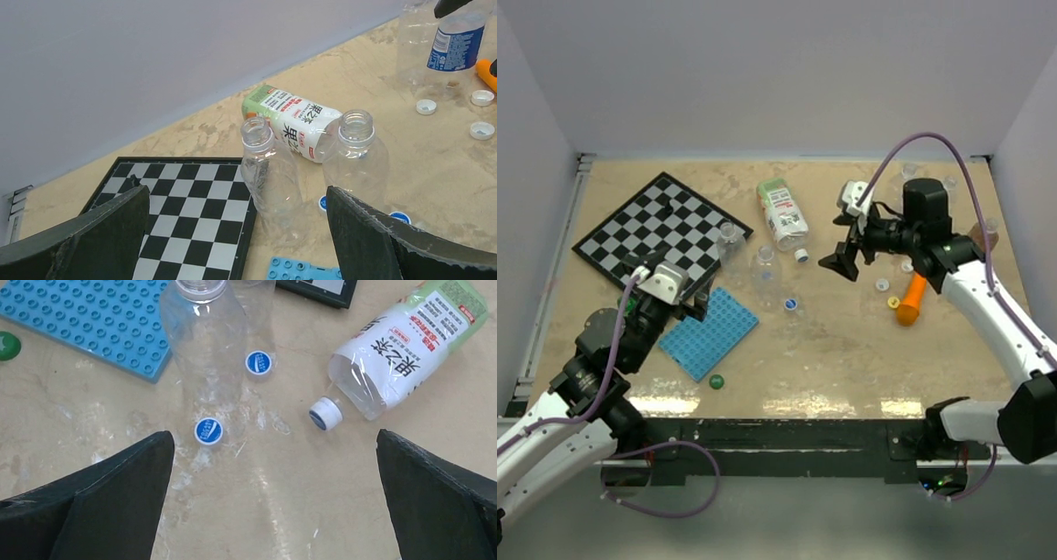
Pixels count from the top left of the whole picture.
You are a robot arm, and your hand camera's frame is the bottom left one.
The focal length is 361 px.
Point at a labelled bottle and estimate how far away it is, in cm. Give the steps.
Position in the image: (407, 345)
Endpoints: (369, 324), (419, 384)
Span in the image = sqrt((419 - 369)^2 + (384 - 324)^2) = 78 px
Physical span: about 7.9 cm
Depth = focal length * physical span / span in the image = 361 * 7.9 / 78 = 36.6 cm
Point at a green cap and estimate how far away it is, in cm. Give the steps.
Position in the image: (3, 344)
Endpoints: (2, 331), (2, 360)
Span in the image = 360 - 331 = 29 px
Physical span: about 3.1 cm
Depth = focal length * physical span / span in the image = 361 * 3.1 / 29 = 38.6 cm
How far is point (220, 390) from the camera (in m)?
0.34
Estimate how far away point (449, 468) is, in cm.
10.1
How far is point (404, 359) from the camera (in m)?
0.35
